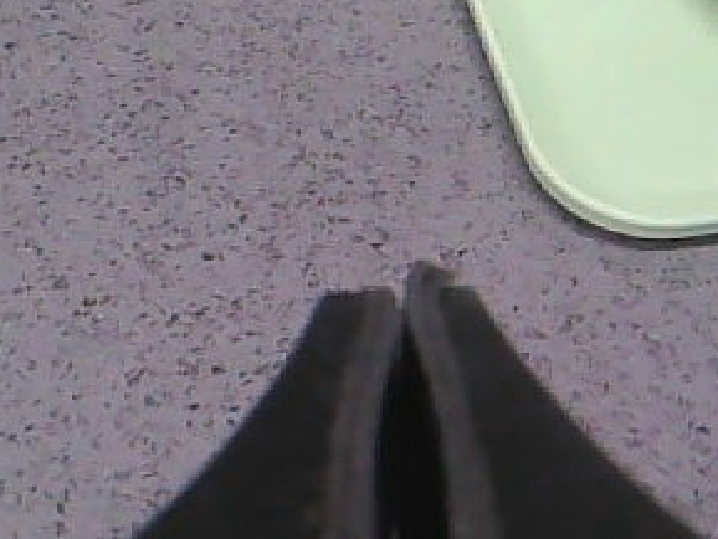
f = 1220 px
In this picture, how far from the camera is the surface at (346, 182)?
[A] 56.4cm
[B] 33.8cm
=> B
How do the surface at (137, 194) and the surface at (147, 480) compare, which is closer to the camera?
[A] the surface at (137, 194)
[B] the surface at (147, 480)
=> B
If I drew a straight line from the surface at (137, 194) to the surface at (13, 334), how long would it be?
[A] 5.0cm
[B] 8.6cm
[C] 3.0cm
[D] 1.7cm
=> A
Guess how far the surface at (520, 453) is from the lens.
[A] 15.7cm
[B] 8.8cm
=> B
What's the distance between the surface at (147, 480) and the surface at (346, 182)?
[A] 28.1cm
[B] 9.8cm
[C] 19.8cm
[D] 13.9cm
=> B
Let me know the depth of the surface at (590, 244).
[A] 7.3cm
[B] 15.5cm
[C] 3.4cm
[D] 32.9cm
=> D
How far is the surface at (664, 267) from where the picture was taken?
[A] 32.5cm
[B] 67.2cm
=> A
